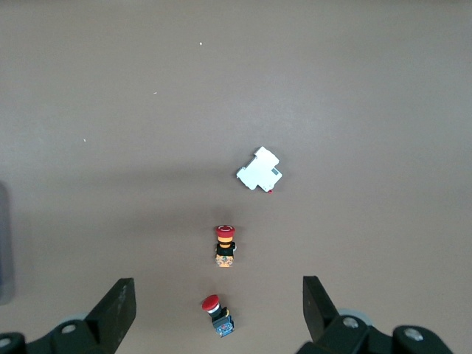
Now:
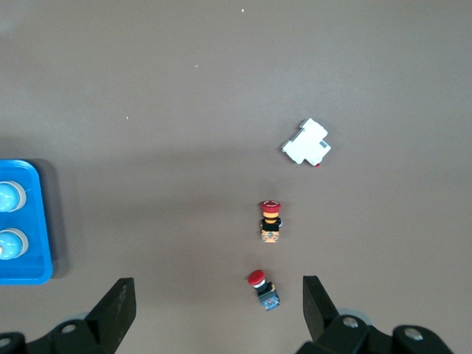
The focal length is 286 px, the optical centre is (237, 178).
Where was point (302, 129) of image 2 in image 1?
[255, 156]
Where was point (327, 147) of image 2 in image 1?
[279, 174]
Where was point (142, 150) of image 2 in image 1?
[99, 172]
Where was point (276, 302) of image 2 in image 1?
[231, 328]
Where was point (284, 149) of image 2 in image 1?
[238, 175]
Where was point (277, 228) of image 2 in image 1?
[231, 253]
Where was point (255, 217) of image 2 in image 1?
[210, 241]
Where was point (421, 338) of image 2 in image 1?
on the gripper
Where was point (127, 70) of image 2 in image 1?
[86, 94]
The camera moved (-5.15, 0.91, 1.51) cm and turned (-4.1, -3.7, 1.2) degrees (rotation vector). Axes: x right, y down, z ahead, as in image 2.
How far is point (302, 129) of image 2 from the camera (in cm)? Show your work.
In image 1: (255, 156)
Lens distortion: small
Corrected for the turn = (255, 156) rotated by (4.1, 3.7, -1.2) degrees = (273, 134)
Parallax in x = 273 - 302 = -29 px
Pixels from centre = 273 - 237 = 36 px
Depth = (focal length * move right - pixels from centre * move ahead) / parallax = (286 * (-5.15) - 36 * 1.51) / (-29) = (-1472.9 - 54.36) / (-29) = -1527.26 / (-29) = 52.7 cm
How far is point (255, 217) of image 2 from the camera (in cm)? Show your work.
In image 1: (210, 241)
Lens distortion: small
Corrected for the turn = (210, 241) rotated by (4.1, 3.7, -1.2) degrees = (230, 220)
Parallax in x = 230 - 255 = -25 px
Pixels from centre = 230 - 237 = -7 px
Depth = (focal length * move right - pixels from centre * move ahead) / parallax = (286 * (-5.15) - (-7) * 1.51) / (-25) = (-1472.9 - (-10.57)) / (-25) = -1462.33 / (-25) = 58.5 cm
